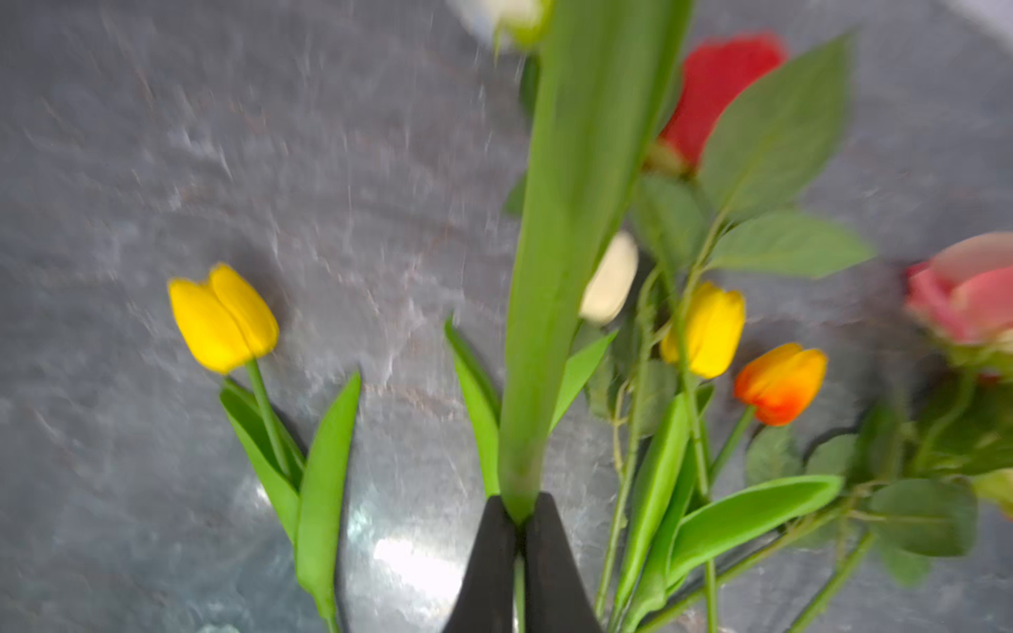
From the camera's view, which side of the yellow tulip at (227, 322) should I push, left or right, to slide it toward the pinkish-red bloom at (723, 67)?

left

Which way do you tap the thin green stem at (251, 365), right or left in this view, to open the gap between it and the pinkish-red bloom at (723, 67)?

left

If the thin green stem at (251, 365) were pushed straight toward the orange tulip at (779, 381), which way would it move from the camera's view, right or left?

right

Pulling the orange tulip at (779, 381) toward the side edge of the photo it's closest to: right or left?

right

